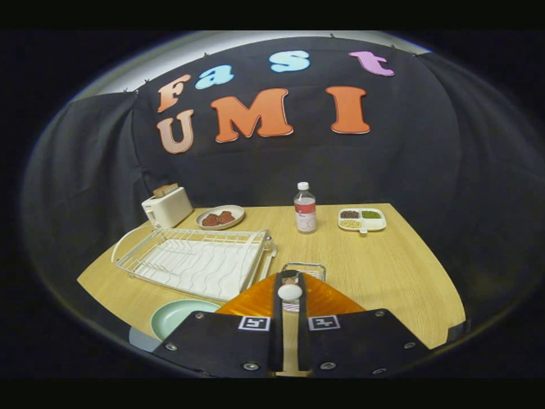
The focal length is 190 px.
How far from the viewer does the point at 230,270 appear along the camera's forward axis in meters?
0.442

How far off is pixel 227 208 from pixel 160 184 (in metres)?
0.490

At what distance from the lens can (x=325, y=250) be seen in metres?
0.481

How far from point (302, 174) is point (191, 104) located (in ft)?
2.083

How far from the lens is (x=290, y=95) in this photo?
0.594 metres

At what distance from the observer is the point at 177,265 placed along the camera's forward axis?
463 millimetres

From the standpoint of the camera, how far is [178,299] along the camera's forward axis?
1.174ft

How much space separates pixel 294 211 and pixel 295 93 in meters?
0.534

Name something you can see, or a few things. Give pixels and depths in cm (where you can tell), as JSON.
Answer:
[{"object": "small wire basket", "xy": [304, 267]}, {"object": "white wire dish rack", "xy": [194, 261]}, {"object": "white toaster", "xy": [167, 207], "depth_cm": 65.5}, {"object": "clear bottle", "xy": [305, 209]}, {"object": "wooden table", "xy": [398, 272], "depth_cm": 33.9}, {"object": "spoon", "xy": [289, 292]}]

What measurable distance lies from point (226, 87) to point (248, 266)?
0.775m

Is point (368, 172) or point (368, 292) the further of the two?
point (368, 172)

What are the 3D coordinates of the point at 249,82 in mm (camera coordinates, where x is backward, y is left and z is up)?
(-593, 103, 569)

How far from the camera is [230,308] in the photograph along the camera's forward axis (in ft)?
0.294

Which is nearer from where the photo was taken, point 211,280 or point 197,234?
point 211,280

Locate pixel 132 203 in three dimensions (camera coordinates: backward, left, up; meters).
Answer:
(-0.901, 0.857, 0.017)

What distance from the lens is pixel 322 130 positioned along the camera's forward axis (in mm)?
638

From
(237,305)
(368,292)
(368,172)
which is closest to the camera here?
(237,305)

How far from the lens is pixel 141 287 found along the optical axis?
0.378m
